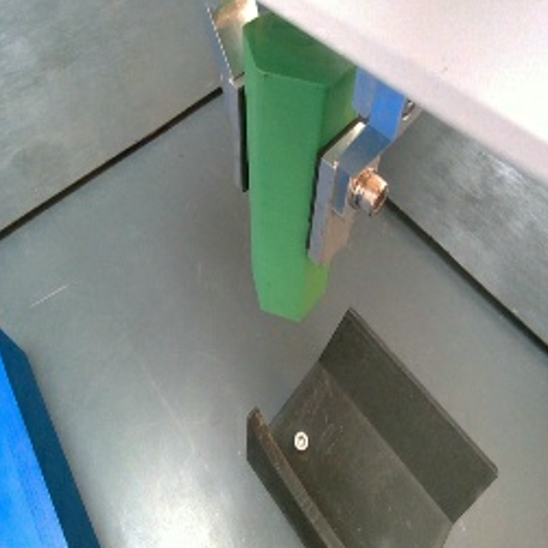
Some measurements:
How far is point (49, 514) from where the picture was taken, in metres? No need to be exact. Maybe 0.17 m.
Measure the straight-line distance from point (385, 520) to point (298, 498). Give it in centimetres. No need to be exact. 8 cm
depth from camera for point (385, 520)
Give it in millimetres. It's roughly 221 mm from the lens.
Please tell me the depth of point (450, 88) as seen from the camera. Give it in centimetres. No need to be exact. 6 cm from the camera.
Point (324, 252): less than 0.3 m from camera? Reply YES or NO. YES
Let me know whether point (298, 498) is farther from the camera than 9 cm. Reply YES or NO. YES
